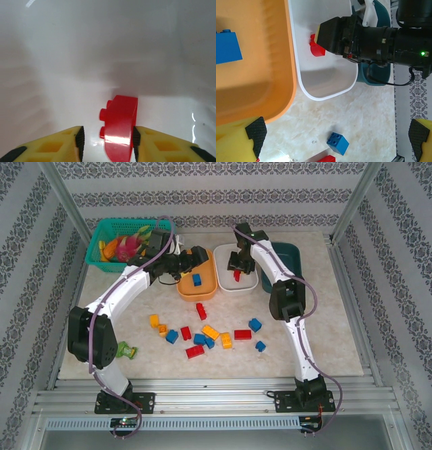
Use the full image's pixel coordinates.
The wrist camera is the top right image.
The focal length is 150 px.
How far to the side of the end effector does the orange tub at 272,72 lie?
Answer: Left by 112 mm
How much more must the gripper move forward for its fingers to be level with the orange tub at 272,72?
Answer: 166 mm
